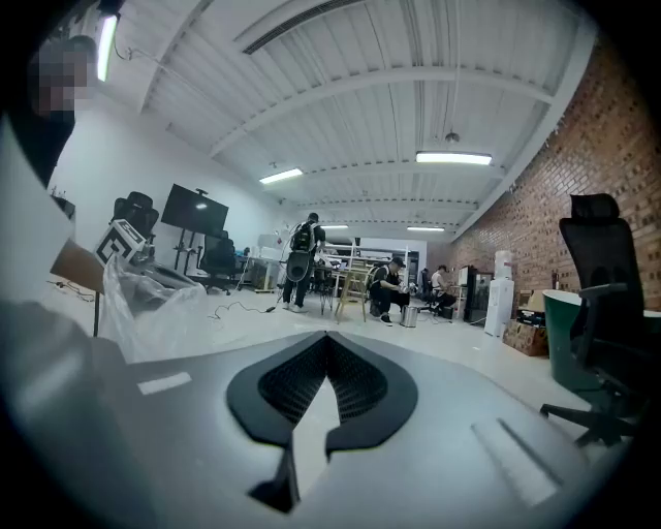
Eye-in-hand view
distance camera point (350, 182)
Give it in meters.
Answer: Seen from the camera, point (350, 182) lies at a depth of 3.54 metres.
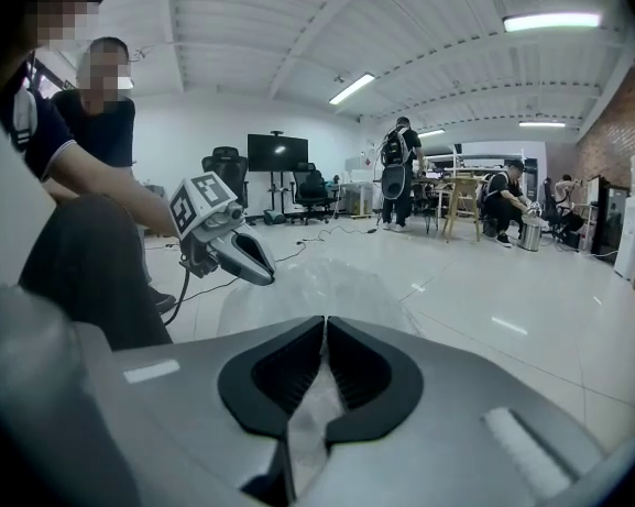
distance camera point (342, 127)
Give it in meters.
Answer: Seen from the camera, point (342, 127) lies at a depth of 3.66 metres.
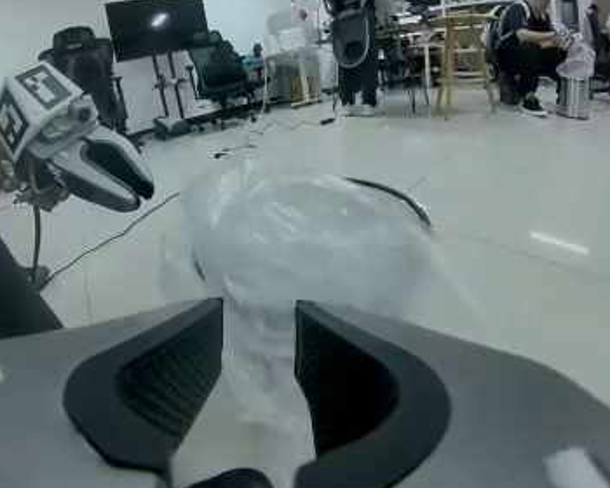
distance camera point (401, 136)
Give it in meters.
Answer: Seen from the camera, point (401, 136) lies at a depth of 1.42 metres.
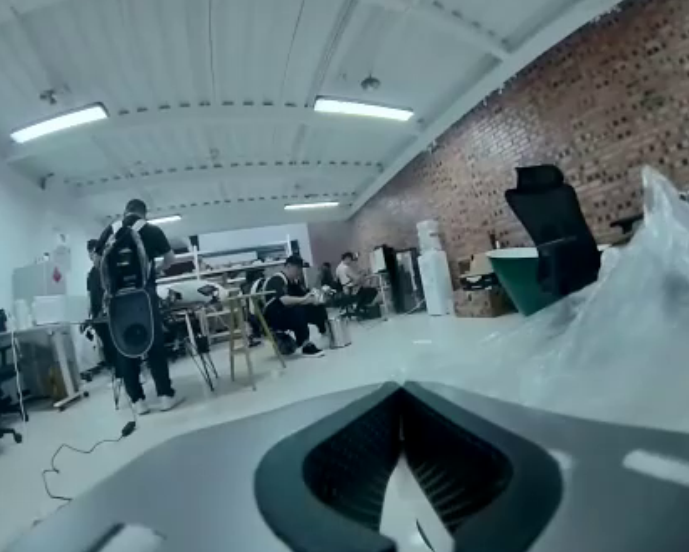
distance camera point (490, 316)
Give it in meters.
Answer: Seen from the camera, point (490, 316) lies at a depth of 2.27 metres.
